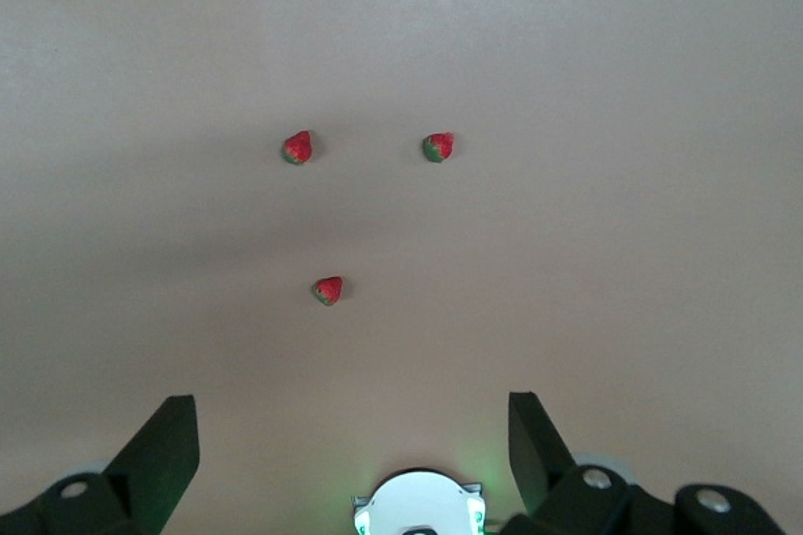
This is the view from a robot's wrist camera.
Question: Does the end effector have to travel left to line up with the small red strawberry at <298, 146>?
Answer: yes

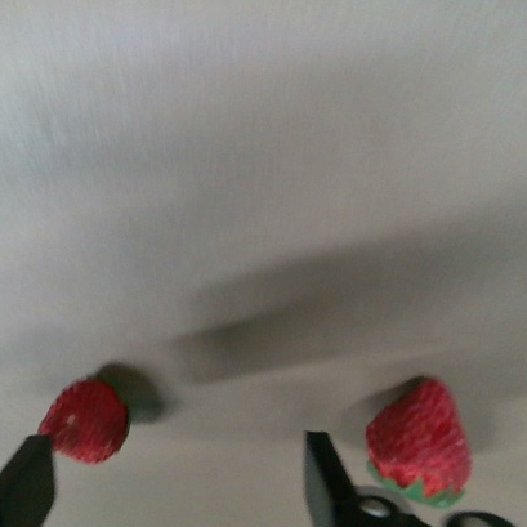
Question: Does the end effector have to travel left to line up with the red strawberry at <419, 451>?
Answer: no

